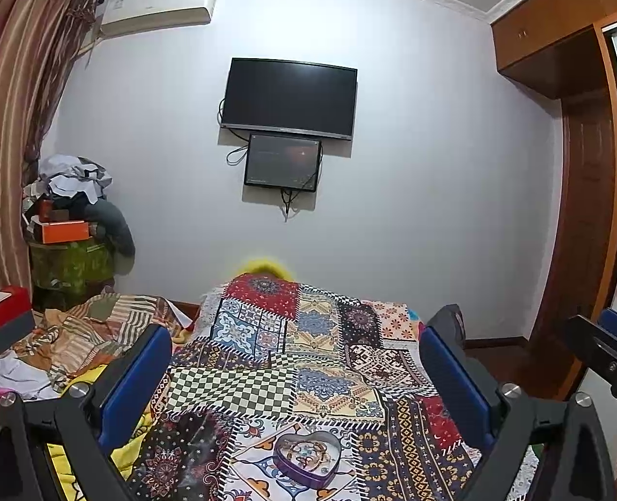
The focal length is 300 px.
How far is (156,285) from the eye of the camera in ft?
5.681

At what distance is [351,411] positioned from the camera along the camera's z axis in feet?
1.581

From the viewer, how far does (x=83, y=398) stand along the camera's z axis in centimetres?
6.0

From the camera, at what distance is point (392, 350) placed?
2.914ft

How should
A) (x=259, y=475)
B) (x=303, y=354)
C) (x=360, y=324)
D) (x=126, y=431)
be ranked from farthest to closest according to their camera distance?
(x=360, y=324)
(x=303, y=354)
(x=259, y=475)
(x=126, y=431)

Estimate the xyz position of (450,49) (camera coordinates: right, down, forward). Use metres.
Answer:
(0.984, -1.348, 1.507)

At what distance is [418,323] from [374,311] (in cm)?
17.6

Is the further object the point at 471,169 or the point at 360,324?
the point at 471,169

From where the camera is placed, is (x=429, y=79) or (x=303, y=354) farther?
(x=429, y=79)

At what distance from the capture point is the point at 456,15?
57.08 inches

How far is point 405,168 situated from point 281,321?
4.006 ft

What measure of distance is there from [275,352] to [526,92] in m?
2.435

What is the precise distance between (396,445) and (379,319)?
0.592 m

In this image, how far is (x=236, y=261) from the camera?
1728 mm

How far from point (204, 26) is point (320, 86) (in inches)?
35.10

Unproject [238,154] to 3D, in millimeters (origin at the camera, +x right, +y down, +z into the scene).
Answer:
(-399, -548, 1606)

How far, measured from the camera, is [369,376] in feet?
2.416

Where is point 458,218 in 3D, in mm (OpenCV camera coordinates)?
(956, -201, 1728)

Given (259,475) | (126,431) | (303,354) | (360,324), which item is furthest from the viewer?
(360,324)

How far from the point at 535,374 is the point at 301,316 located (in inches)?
73.87

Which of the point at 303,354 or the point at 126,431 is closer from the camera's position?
the point at 126,431

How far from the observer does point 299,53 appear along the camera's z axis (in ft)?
4.909

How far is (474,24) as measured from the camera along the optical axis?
146.4cm
